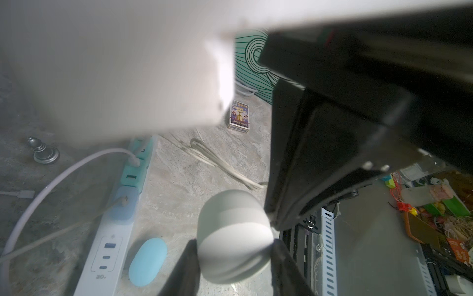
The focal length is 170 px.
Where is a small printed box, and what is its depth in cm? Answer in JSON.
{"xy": [239, 121], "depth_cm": 45.3}
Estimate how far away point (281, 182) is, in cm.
9.1
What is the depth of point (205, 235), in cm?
7.5
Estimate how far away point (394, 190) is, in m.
0.64
